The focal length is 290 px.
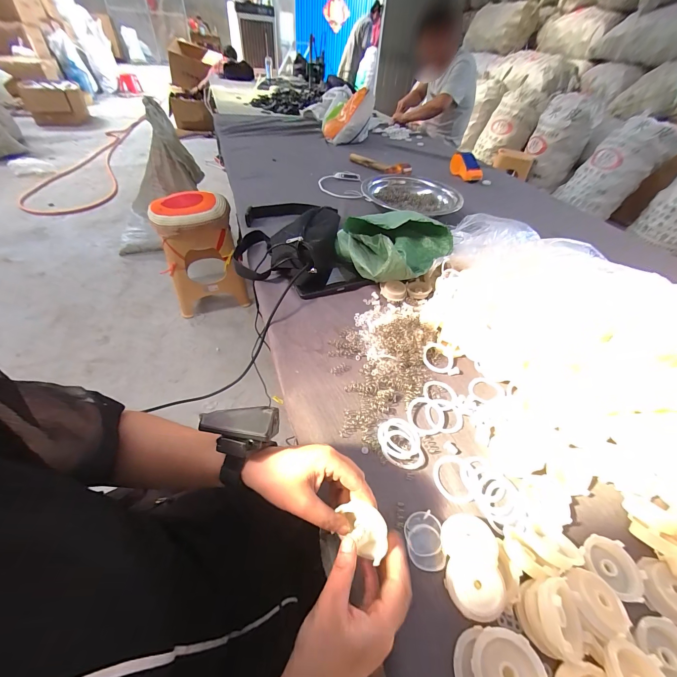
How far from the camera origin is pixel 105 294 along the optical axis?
1.597m

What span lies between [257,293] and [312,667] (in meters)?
0.544

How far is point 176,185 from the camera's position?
181.7 centimetres

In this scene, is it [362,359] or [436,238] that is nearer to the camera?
[362,359]

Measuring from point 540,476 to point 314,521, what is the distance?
0.965 ft

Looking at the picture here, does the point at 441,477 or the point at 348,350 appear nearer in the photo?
the point at 441,477

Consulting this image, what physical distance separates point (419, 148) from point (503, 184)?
0.622 meters

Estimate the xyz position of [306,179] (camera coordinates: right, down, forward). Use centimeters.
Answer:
(-11.9, -59.3, 109.6)

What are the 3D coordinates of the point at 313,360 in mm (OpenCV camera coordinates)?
(-43, 38, 497)

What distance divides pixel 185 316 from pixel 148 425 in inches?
52.84

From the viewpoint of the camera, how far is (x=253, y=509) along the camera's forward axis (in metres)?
0.494

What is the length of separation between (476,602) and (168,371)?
1398 mm

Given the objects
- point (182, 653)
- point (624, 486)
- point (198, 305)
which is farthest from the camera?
point (198, 305)

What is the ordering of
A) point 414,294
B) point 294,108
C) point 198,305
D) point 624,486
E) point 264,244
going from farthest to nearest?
1. point 294,108
2. point 198,305
3. point 264,244
4. point 414,294
5. point 624,486

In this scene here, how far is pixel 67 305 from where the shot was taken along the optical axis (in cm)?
159.9

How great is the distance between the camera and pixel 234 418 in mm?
274

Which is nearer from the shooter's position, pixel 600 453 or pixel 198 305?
pixel 600 453

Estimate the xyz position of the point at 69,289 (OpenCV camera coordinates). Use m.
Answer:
(-1.534, -0.278, 1.673)

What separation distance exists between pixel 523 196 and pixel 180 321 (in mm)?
1655

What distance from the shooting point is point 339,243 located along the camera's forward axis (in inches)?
26.78

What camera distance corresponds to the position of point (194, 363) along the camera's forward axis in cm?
135.5

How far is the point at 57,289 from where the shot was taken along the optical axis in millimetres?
1677

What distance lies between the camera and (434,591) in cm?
29.7
